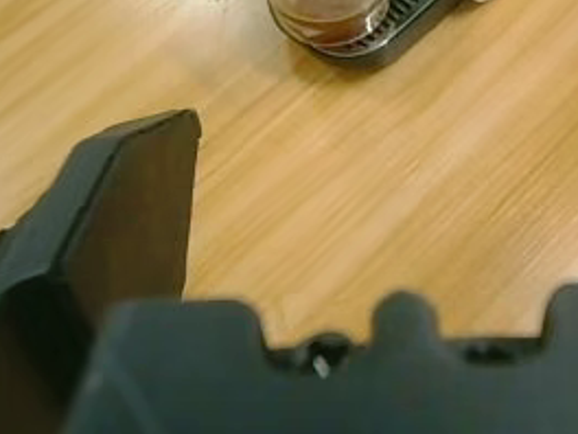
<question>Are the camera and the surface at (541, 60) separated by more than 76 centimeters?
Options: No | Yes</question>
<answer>No</answer>
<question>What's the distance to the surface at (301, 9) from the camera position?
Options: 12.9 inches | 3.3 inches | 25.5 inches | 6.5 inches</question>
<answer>12.9 inches</answer>
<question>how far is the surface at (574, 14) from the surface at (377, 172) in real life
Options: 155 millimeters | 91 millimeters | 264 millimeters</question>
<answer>155 millimeters</answer>
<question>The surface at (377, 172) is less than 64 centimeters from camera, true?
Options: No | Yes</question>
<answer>Yes</answer>
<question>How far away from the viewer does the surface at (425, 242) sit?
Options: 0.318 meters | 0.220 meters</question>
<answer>0.318 meters</answer>
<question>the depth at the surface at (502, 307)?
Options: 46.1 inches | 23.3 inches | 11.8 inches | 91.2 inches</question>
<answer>11.8 inches</answer>
